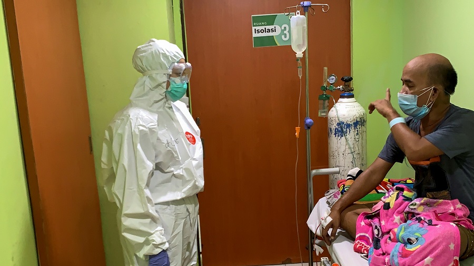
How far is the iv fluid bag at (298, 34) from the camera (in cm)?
221.1
